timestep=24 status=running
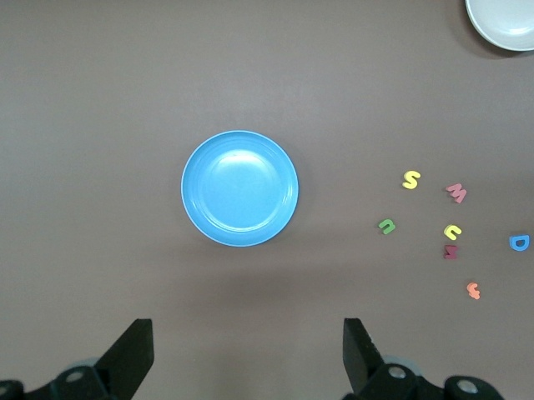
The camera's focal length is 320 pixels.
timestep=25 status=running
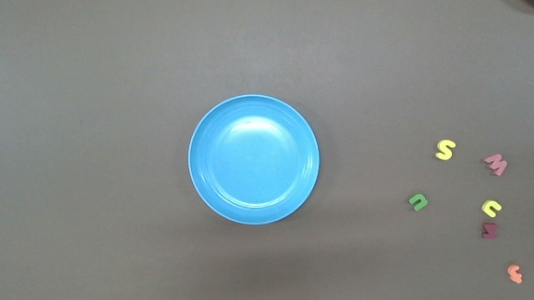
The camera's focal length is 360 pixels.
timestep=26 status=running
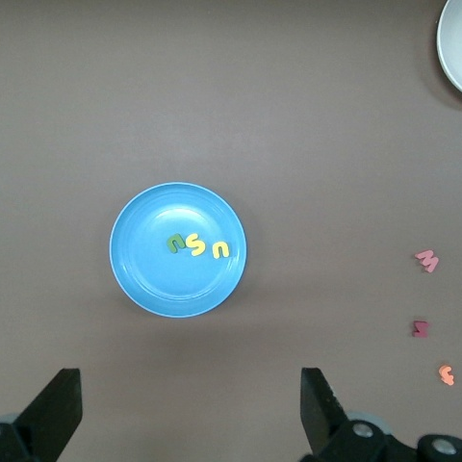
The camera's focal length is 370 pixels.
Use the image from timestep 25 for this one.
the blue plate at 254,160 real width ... 19.8 cm
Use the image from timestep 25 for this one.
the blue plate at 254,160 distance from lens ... 56.3 cm
